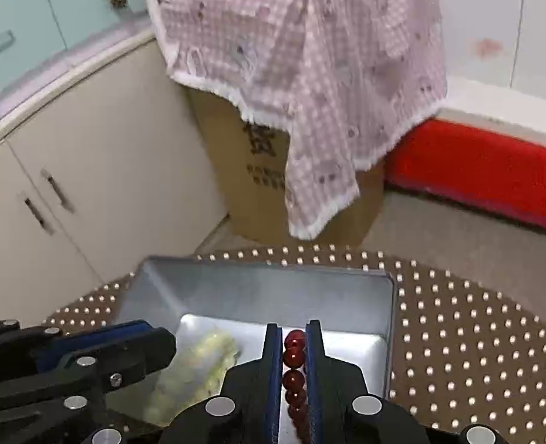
The actual distance between the surface at (86,268) and the surface at (246,181) is close to 52.8 centimeters.
Along the camera's viewing axis, the surface at (226,200) is 123.3 centimeters out.
The z-distance from the camera to the surface at (348,73) is 71.4 centimeters.
The range from the camera to the surface at (307,282) is 18.4 centimeters.
In this image, the depth of the surface at (235,185) is roughly 114.2 centimeters.
Looking through the camera, the surface at (246,181) is about 109.4 centimeters away.
The distance from the surface at (235,185) to the surface at (348,73) is 54.6 centimeters.
The surface at (509,215) has a depth from the camera of 106.5 centimeters.
